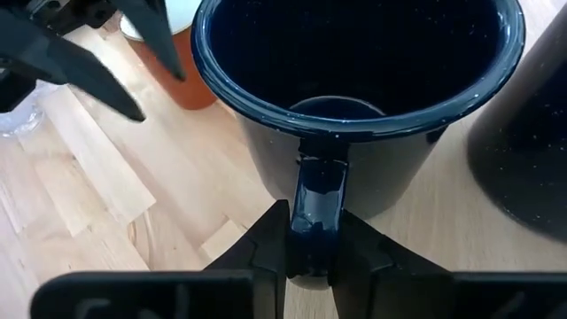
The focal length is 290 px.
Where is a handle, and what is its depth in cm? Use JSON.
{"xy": [322, 180], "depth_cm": 8.6}
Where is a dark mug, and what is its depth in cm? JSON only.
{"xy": [402, 63], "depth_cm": 14.3}
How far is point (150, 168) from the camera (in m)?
0.349
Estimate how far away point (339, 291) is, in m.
0.087
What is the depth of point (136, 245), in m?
0.301
